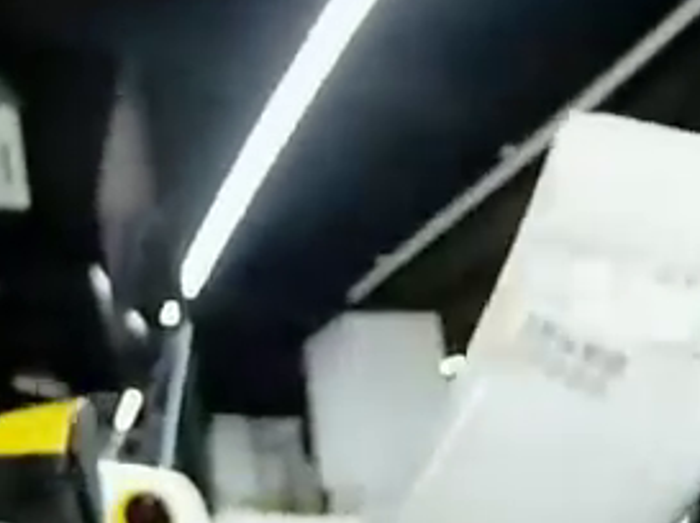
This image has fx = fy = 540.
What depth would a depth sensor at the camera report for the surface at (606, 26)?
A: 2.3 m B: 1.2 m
A
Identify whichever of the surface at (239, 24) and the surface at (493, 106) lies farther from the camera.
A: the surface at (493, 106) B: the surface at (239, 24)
A
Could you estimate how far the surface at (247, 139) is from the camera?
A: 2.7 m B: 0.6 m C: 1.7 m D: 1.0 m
A
